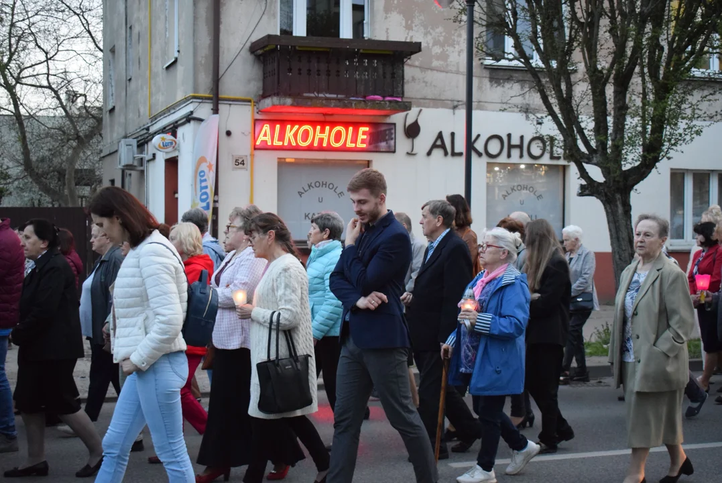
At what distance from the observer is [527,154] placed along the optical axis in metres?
17.2

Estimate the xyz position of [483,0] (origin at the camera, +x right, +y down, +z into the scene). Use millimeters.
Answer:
(1874, -3681, 13000)

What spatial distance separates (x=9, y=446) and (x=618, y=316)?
486cm

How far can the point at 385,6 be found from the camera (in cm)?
1636

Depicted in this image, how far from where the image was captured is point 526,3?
1227cm

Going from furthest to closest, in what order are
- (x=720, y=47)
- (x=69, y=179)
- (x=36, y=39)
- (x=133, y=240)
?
(x=69, y=179), (x=36, y=39), (x=720, y=47), (x=133, y=240)

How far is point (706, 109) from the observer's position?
18.5 m

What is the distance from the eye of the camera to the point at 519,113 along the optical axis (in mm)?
17125

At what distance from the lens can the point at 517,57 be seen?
1261 cm

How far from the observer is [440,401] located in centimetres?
621

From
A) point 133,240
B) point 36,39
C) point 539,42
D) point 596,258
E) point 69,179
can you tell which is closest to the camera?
point 133,240

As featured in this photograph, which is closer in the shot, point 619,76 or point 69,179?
point 619,76

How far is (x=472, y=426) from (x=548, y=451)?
66 cm

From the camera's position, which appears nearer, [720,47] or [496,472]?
[496,472]

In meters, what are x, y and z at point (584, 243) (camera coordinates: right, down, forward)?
(4.67, 0.05, 17.75)

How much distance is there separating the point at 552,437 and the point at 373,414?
2203 mm

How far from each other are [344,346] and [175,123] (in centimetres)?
1199

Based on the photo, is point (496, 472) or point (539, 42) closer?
point (496, 472)

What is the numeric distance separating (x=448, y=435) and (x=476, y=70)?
11064 millimetres

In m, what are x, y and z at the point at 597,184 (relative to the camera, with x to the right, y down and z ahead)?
(3.43, -0.83, 12.34)

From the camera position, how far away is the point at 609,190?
12180mm

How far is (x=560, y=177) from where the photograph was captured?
58.4 ft

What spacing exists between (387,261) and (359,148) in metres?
11.2
